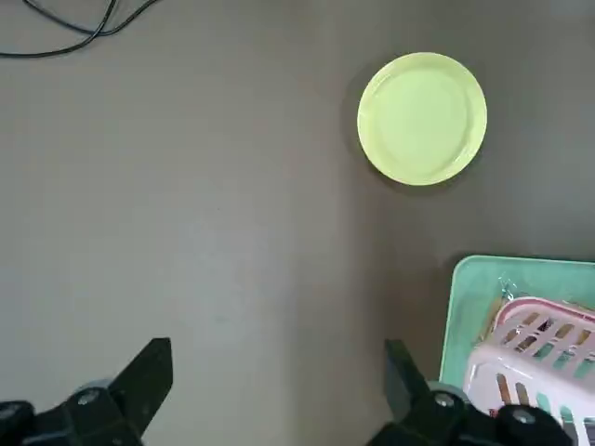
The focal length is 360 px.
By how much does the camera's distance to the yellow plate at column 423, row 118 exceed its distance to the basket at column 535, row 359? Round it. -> By about 21 centimeters.
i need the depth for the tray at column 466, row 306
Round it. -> Roughly 56 centimeters from the viewpoint.
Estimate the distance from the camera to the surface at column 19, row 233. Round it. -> The surface at column 19, row 233 sits about 57 centimeters away.
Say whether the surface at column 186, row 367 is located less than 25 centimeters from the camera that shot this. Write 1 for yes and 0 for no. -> 0
